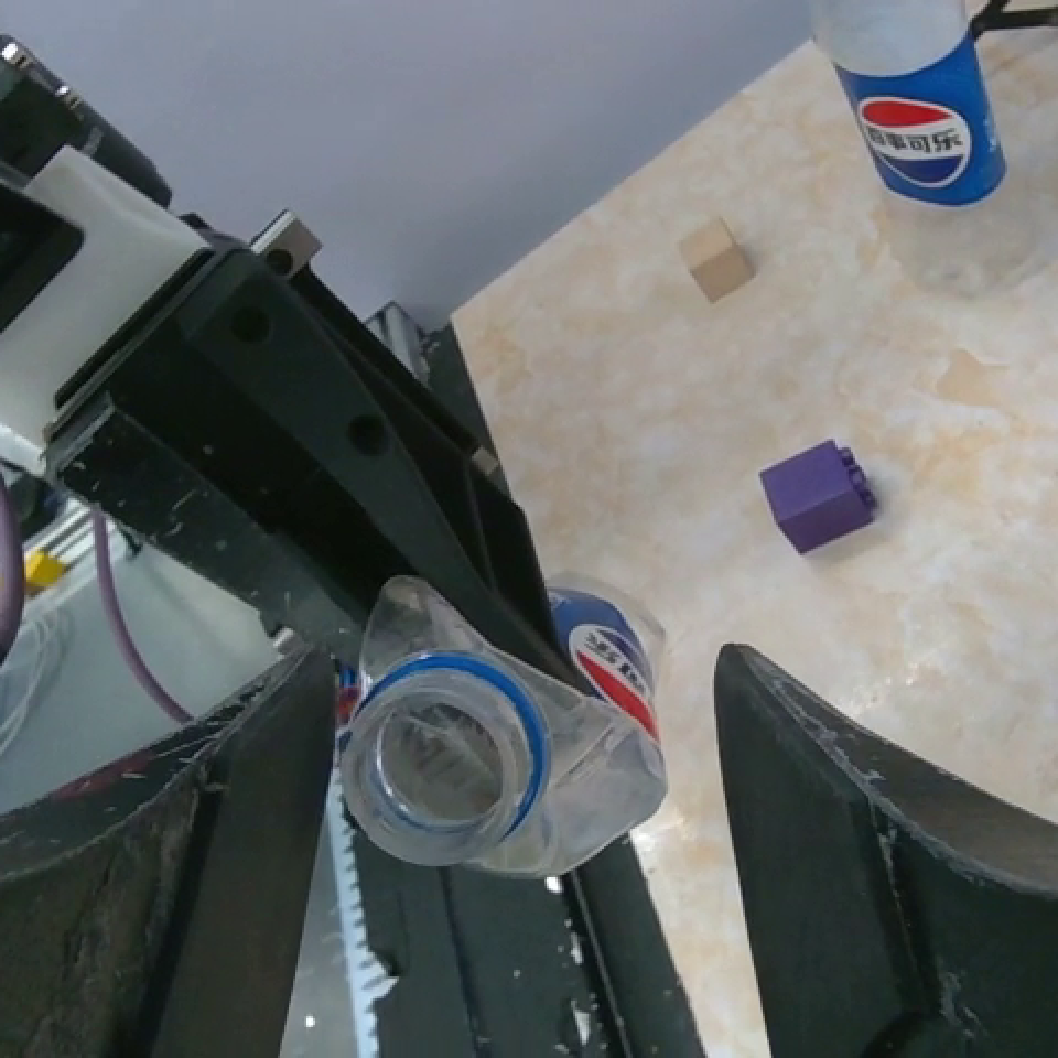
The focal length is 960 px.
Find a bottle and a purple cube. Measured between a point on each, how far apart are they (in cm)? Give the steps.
Bottle: at (918, 104), depth ≈ 38.7 cm
Purple cube: at (821, 497), depth ≈ 43.3 cm
Gap in the image plane ≈ 16.1 cm
Depth gap = 43.3 - 38.7 = 4.6 cm
Distance = sqrt(gap in the image plane^2 + depth gap^2) = sqrt(16.1^2 + 4.6^2) = 16.7 cm
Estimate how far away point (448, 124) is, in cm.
68.3
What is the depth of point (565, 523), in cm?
55.8
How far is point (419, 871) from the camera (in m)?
0.49
